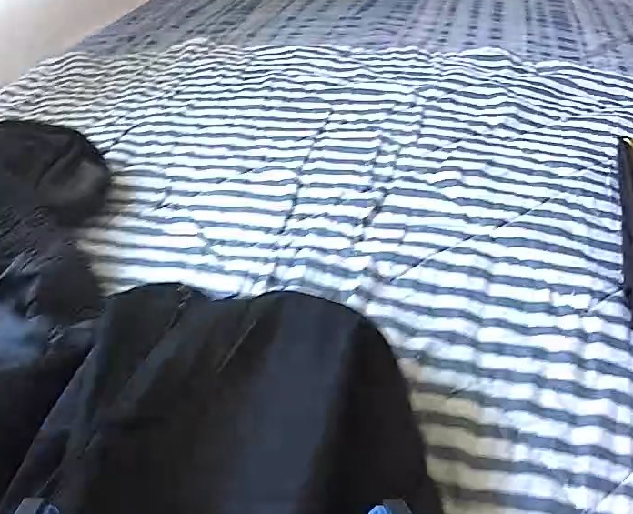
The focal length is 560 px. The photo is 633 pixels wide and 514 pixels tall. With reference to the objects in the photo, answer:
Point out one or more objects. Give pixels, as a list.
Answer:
- black garment (236,440)

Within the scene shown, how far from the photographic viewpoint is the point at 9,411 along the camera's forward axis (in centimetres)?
27.9

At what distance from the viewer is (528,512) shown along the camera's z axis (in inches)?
10.79

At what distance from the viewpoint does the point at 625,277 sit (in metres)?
0.380

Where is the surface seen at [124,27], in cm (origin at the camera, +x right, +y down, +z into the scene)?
(-38.2, -50.7, 108.8)

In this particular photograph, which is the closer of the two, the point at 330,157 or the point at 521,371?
the point at 521,371

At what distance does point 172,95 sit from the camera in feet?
2.378

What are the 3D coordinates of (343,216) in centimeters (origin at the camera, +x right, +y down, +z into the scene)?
(2.3, -3.4, 47.6)

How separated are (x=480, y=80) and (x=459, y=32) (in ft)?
0.764

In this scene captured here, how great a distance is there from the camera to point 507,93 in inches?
24.59

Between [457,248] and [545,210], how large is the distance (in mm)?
97

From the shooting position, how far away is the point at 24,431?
0.280 meters

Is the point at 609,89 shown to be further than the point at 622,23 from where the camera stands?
No

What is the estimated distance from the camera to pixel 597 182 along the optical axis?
0.482 metres

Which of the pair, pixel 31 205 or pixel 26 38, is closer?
pixel 31 205

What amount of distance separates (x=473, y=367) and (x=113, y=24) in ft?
3.683

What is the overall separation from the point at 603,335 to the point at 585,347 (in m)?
0.020

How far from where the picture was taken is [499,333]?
36.9 cm
